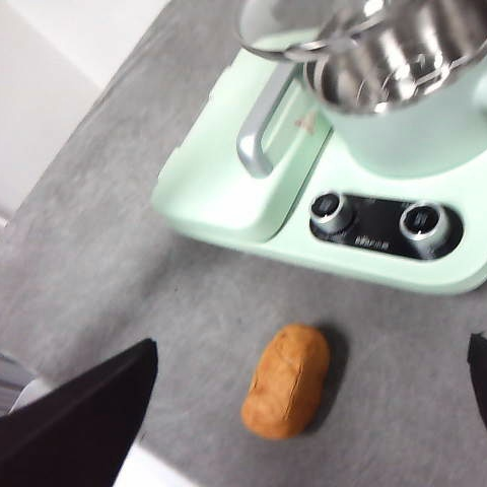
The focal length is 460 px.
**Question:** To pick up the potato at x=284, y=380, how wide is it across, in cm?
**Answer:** 5.9

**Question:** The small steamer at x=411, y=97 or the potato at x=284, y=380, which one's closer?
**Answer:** small steamer

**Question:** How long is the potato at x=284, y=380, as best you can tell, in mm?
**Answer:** 91

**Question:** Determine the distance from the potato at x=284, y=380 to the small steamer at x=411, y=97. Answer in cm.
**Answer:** 22.3

